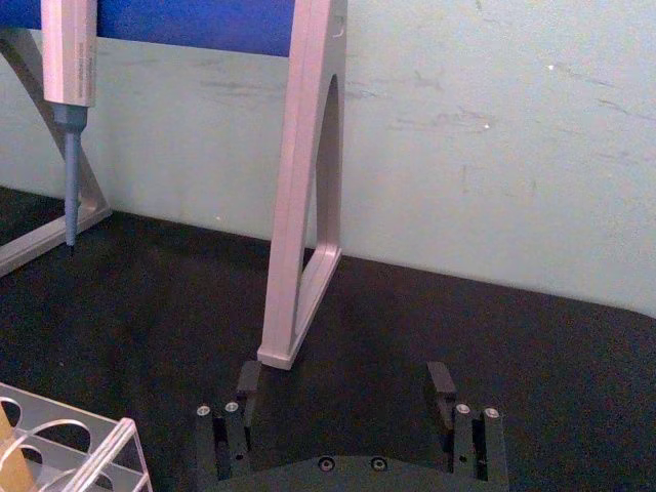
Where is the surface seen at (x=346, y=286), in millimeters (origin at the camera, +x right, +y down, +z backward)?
(20, 38, -386)

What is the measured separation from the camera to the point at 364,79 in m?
0.358

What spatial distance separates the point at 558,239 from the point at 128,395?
38.4cm

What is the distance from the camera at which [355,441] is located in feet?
0.825

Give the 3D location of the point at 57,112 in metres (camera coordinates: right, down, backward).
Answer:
(-0.173, -0.087, -0.258)

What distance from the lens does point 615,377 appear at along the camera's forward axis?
30.8 cm

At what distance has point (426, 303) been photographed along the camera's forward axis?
37.1 cm

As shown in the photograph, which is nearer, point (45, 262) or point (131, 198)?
point (45, 262)

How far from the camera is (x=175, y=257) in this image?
0.411 metres

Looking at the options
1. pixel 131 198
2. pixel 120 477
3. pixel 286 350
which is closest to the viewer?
pixel 120 477

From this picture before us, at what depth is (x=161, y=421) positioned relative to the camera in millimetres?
255

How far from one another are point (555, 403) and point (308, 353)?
0.593 ft

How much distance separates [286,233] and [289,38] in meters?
0.119

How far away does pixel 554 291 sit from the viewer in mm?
402

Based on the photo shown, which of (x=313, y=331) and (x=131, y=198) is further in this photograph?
(x=131, y=198)

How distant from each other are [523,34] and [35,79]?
0.418 m

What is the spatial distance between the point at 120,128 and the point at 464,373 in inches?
16.75

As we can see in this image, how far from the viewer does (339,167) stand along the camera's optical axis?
346 millimetres

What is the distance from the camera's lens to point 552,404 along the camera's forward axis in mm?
283

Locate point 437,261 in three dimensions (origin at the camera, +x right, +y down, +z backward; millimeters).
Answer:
(116, 16, -421)

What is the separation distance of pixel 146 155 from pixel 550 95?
40.5cm

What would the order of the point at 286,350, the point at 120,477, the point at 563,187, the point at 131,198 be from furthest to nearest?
the point at 131,198, the point at 563,187, the point at 286,350, the point at 120,477

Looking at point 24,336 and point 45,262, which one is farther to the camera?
point 45,262
